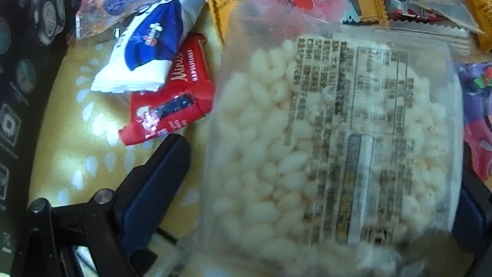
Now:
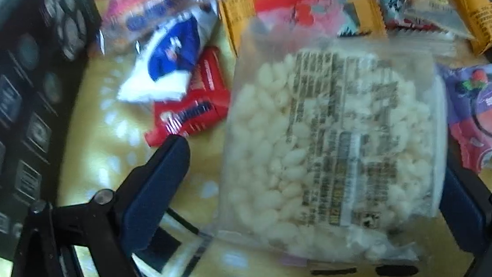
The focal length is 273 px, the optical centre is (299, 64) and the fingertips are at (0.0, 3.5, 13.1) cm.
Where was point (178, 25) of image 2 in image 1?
[160, 9]
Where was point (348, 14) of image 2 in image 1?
[350, 1]
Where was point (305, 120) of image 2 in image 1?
[307, 118]
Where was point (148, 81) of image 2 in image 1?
[124, 70]
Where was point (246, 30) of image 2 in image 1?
[235, 13]
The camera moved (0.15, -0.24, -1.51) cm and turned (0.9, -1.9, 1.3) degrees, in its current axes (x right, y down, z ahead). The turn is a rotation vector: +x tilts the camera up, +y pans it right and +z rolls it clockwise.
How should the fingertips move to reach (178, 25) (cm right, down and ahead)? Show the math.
Match in image 1: (160, 9)
Lens distortion: too large to triangulate
Estimated depth: about 13.6 cm
Right of the camera: about -6.5 cm
Down from the camera: about -2.1 cm
Offset = (right, down, depth) - fingertips = (-6.5, -2.1, 13.6) - (0.0, 3.5, 13.1) = (-6.5, -5.6, 0.5) cm
Between the fingers? no
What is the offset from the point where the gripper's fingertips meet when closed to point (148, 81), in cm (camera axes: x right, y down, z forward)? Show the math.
Match in image 1: (124, 70)
Lens distortion: too large to triangulate
Estimated depth: about 11.9 cm
Right of the camera: about -7.4 cm
Down from the camera: about 0.8 cm
Offset = (right, down, depth) - fingertips = (-7.4, 0.8, 11.9) - (0.0, 3.5, 13.1) = (-7.4, -2.7, -1.2) cm
Between the fingers? no
